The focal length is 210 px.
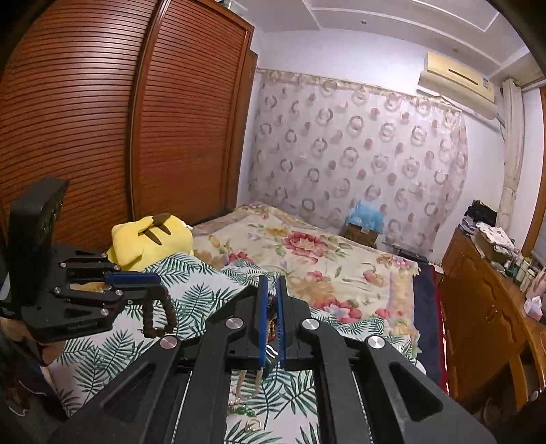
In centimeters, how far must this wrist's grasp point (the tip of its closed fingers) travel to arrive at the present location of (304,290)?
81.1

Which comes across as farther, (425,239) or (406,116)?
(425,239)

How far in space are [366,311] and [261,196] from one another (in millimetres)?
1899

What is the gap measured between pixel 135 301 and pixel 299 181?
217.0 cm

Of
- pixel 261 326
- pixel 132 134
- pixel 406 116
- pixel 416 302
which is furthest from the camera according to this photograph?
pixel 406 116

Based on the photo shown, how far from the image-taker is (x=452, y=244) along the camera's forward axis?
60.66 inches

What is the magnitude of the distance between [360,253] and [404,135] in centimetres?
128.0

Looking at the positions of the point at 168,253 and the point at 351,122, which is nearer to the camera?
the point at 168,253

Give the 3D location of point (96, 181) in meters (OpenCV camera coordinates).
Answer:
(-0.756, -0.211, 0.649)

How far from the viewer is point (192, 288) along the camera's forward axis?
1.441 ft

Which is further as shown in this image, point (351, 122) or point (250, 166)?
point (250, 166)

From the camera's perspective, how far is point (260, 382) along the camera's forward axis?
268 millimetres

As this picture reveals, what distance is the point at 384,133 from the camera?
1.643 metres

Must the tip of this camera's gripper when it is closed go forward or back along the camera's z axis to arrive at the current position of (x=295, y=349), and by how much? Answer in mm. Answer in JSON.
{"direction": "back", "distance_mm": 60}

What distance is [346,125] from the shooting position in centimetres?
178.6

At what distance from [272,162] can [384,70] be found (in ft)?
5.313

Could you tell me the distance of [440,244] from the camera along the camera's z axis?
5.444 ft

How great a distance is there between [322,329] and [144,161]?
3.386ft

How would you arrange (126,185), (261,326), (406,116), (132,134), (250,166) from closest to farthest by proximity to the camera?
1. (261,326)
2. (132,134)
3. (126,185)
4. (406,116)
5. (250,166)

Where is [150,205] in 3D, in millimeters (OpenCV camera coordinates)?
(-620, -127, 942)

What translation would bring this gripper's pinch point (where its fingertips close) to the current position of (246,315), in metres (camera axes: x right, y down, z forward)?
(-0.013, 0.001, -0.042)

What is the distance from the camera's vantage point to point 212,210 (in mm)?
1432

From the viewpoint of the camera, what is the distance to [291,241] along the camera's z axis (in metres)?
1.309

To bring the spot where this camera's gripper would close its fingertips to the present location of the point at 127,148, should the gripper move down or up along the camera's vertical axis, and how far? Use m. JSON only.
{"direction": "up", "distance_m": 0.412}

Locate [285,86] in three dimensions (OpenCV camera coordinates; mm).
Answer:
(148, -1552, 1884)

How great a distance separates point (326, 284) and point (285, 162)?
158.6cm

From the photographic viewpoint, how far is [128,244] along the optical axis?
2.002 ft
